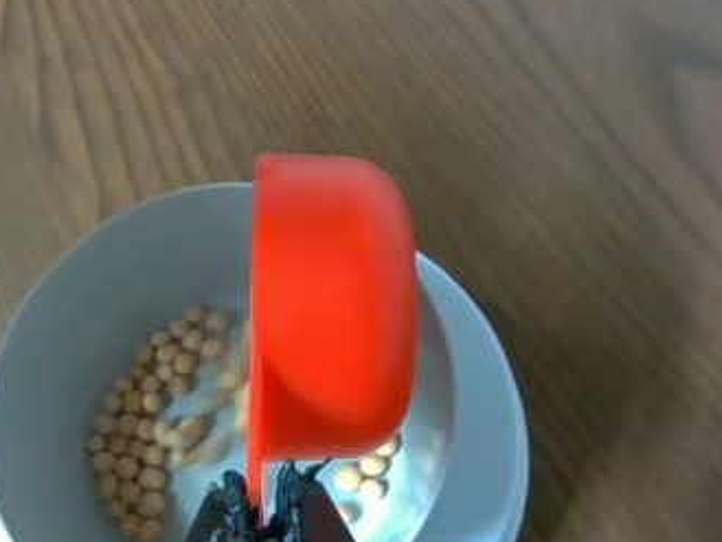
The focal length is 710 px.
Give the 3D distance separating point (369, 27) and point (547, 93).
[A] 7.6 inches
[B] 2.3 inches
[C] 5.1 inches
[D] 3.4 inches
[D]

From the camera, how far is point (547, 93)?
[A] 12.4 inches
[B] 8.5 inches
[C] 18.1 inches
[A]

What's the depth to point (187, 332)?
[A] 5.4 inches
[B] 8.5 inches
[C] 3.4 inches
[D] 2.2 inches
[B]

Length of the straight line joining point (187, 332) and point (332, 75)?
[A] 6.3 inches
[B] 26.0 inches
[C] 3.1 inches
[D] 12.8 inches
[A]

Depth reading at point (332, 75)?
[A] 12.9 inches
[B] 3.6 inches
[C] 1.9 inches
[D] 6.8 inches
[A]

